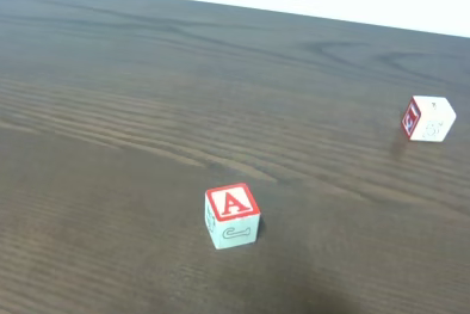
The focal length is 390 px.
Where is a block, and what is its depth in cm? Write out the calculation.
Position in the image: (233, 211)
Edge pixels: (226, 186), (238, 245)
Size in the image = √((238 − 226)² + (245 − 186)²) = 60 px
Actual size ≈ 4.1 cm
Depth = focal length × actual size / size in the image = 390 × 4.1 / 60 = 26.6 cm
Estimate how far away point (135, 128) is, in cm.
35.7
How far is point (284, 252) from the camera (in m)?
0.267
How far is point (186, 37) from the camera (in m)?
0.482
